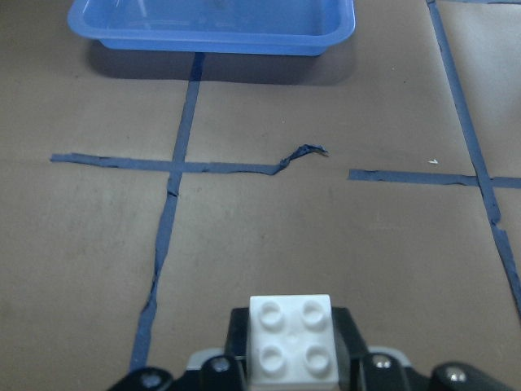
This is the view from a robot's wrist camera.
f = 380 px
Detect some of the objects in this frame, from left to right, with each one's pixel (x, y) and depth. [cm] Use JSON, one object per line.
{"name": "blue tape strip", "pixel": [95, 160], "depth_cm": 30.1}
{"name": "blue tape strip", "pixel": [142, 340], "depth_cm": 23.3}
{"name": "blue plastic bin", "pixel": [271, 27], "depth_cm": 38.7}
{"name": "blue tape strip", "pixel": [354, 174], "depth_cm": 29.6}
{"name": "blue tape strip", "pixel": [493, 213], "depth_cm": 27.9}
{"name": "blue tape strip", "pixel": [496, 182], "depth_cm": 29.2}

